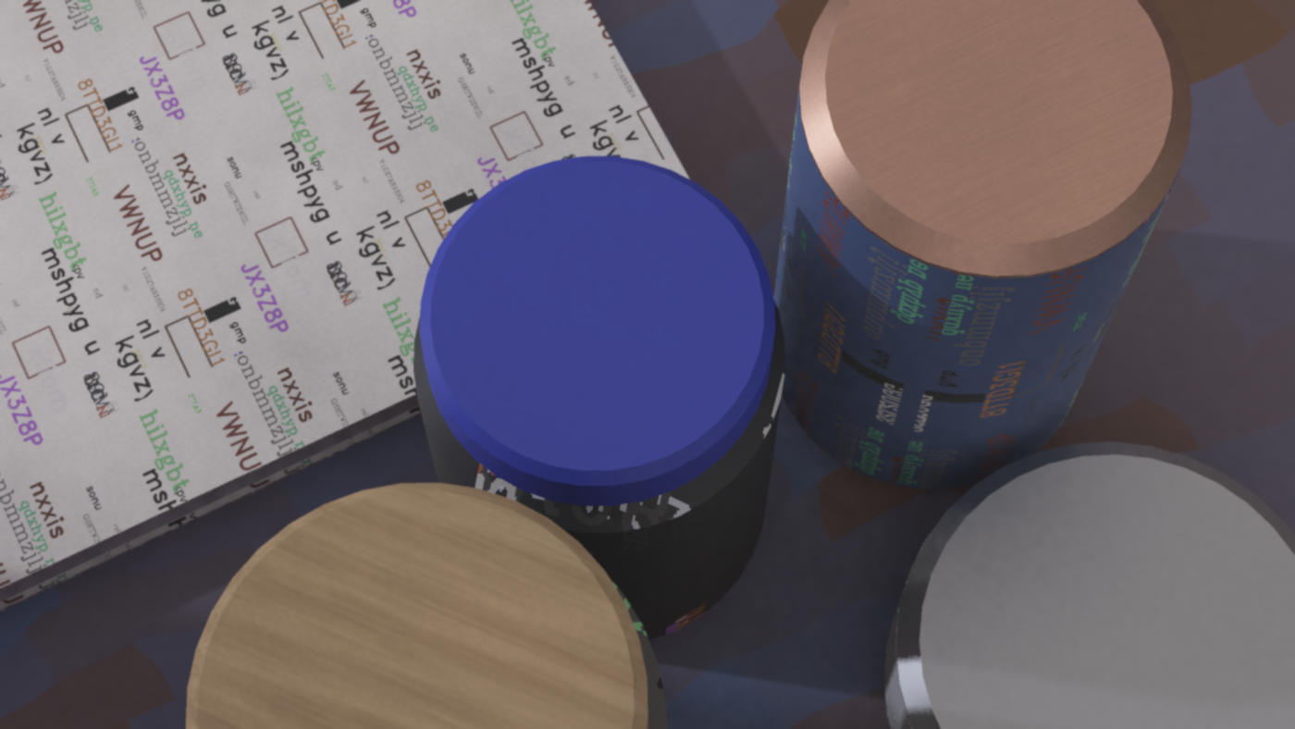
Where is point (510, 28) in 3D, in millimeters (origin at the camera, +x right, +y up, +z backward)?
(-30, 73, -549)

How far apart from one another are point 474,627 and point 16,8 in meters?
0.242

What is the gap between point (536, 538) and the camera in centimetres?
37.5

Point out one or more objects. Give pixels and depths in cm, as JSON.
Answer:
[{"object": "can", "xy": [967, 221], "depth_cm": 41.3}]

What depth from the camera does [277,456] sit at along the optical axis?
1.687 feet

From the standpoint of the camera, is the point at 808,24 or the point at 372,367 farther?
the point at 808,24

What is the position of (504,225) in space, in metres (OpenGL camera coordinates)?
(-0.024, 0.024, -0.433)

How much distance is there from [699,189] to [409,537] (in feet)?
0.308

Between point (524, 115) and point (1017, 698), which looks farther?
point (524, 115)

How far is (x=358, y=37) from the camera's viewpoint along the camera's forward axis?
54.8 centimetres

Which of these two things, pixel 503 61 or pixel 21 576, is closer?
pixel 21 576

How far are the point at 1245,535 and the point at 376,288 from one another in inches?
7.21

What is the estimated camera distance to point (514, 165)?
1.763 ft

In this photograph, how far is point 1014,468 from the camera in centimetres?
49.2

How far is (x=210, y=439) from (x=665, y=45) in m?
0.135

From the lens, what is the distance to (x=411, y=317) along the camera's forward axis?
1.722 ft

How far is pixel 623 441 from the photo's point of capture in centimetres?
41.9

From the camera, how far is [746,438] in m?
0.438
